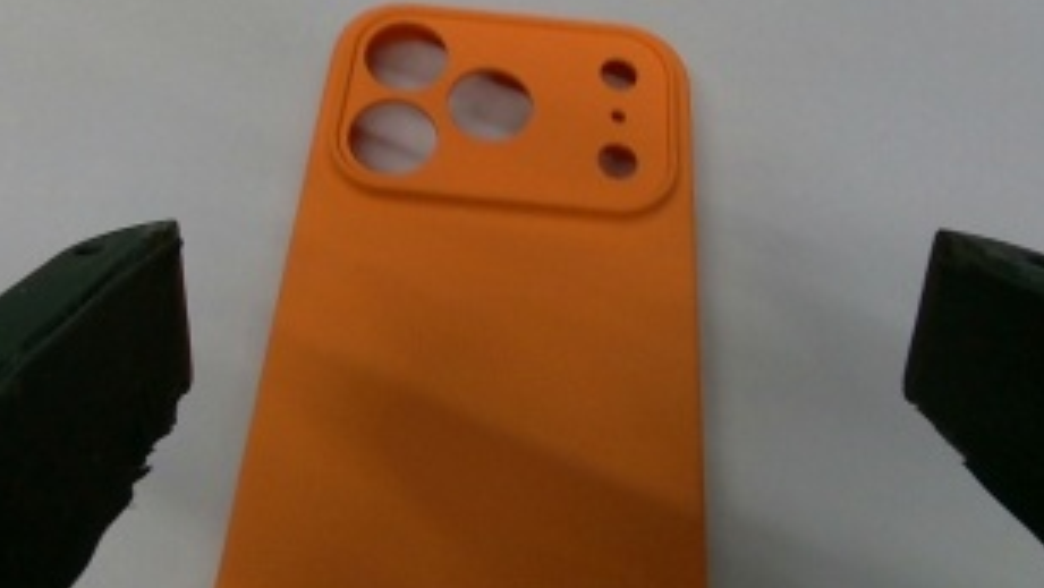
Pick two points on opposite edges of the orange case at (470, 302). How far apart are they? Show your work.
Real span: about 7.4 cm
Edges: (280, 302), (695, 302)
Span in the image = 695 - 280 = 415 px
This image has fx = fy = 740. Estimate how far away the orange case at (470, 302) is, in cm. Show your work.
Distance from the camera = focal length * real span / span in the image = 740 * 7.4 / 415 = 13.2 cm
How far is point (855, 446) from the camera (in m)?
0.132
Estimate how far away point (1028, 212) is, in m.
0.153
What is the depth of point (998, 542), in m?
0.126
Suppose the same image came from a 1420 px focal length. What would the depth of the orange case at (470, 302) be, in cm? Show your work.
Distance from the camera = focal length * real span / span in the image = 1420 * 7.4 / 415 = 25.3 cm
